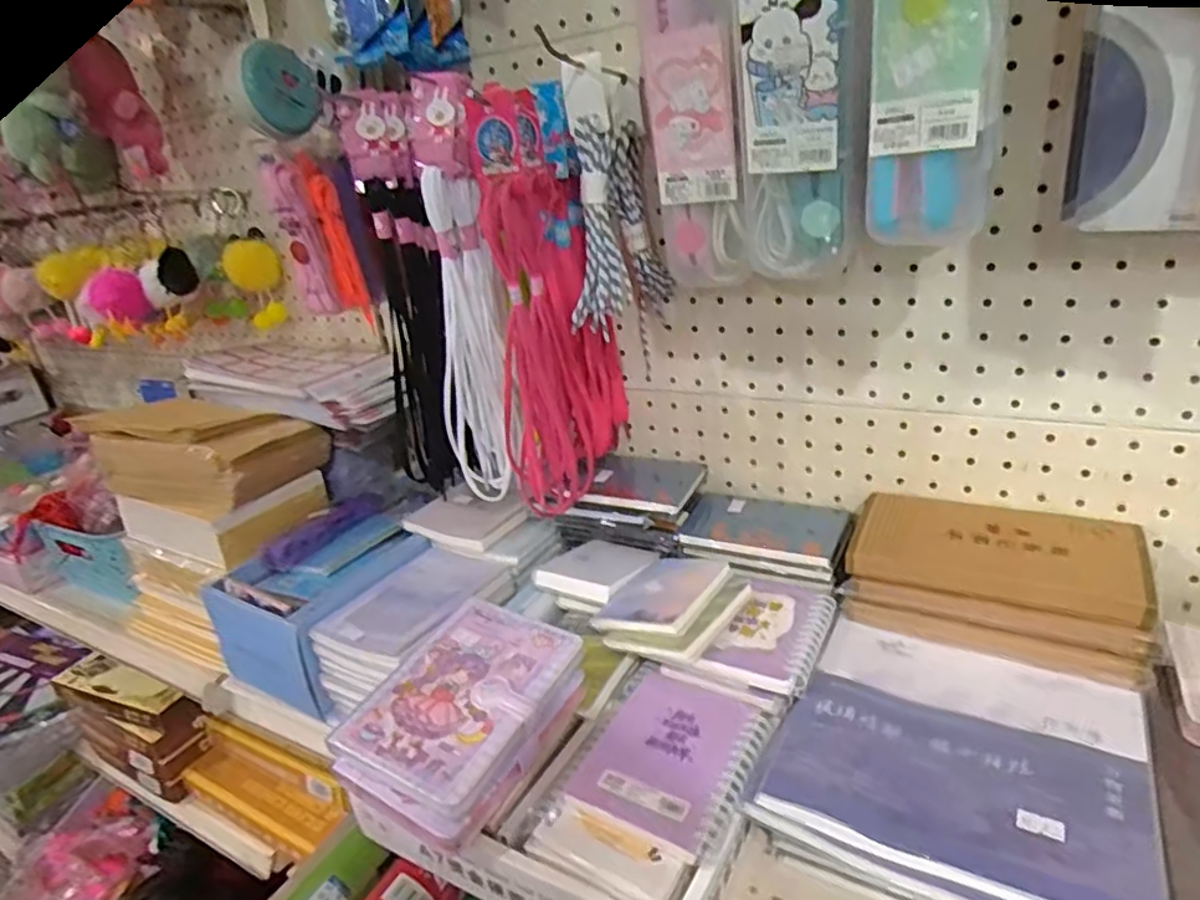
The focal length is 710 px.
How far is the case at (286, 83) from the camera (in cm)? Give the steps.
Edges: (280, 43), (280, 137)
Physical size ≈ 8.1 cm
Size in the image = 137 - 43 = 94 px
Distance = focal length × physical size / size in the image = 710 × 8.1 / 94 = 61.2 cm
